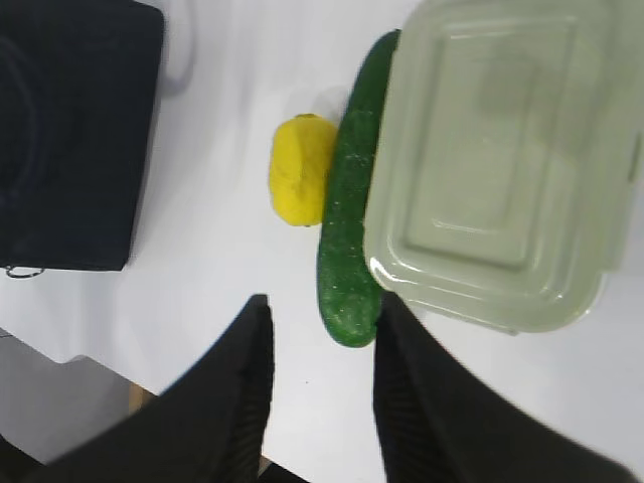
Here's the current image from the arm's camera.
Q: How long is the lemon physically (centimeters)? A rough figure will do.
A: approx. 7 cm
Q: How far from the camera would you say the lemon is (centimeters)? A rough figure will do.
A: approx. 28 cm
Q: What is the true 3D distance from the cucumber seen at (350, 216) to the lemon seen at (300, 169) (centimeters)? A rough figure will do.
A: approx. 4 cm
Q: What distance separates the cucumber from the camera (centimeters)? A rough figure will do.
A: approx. 27 cm
